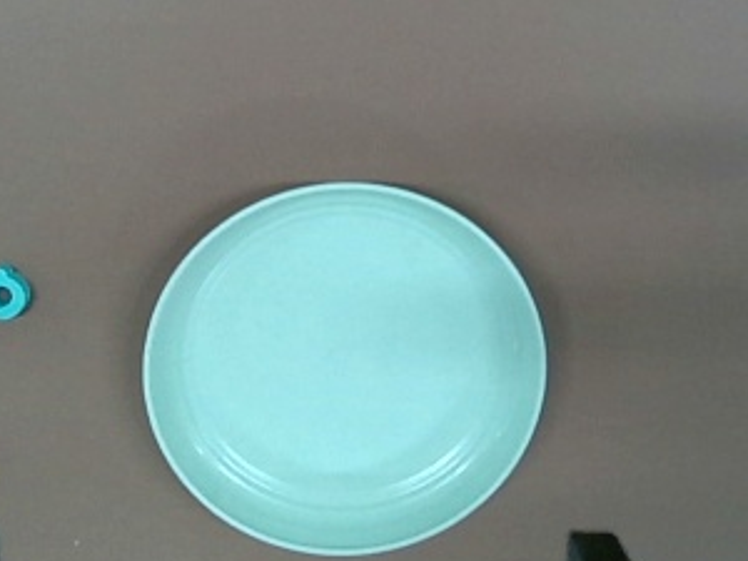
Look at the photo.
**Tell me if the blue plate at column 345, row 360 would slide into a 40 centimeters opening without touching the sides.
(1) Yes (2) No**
1

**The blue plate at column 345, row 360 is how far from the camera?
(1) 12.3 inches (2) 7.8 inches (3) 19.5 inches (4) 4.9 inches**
3

